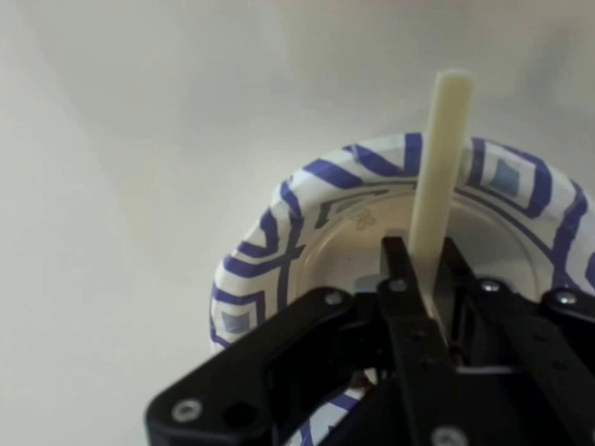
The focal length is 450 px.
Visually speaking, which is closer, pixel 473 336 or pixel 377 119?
pixel 473 336

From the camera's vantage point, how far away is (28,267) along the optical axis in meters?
0.215

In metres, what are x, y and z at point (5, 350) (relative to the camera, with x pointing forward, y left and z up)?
(0.236, 0.143, -0.063)

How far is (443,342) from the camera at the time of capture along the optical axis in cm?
9.3

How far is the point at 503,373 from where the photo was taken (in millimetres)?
92

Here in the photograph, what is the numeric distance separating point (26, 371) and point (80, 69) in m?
0.157

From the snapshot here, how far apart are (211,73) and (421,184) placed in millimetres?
87

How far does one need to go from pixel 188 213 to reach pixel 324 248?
0.193ft

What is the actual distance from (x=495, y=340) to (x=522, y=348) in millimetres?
11

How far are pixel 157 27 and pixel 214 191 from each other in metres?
0.062

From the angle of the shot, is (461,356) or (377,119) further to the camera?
(377,119)

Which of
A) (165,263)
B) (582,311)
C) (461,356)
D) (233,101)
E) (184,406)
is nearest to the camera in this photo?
(184,406)

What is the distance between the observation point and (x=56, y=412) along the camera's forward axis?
0.248 metres

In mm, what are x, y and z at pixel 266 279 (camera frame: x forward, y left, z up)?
(166, 11, -20)

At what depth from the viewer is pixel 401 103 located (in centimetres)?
16.3

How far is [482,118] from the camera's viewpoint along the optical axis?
0.161 meters

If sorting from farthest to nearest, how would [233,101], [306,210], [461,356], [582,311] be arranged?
1. [233,101]
2. [306,210]
3. [461,356]
4. [582,311]

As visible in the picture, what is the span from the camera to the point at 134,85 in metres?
0.176

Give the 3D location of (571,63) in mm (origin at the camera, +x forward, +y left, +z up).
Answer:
(149, -94, 55)

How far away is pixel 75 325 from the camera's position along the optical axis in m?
0.224

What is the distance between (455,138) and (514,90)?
0.045m

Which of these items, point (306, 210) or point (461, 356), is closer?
point (461, 356)

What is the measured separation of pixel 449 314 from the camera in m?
0.139
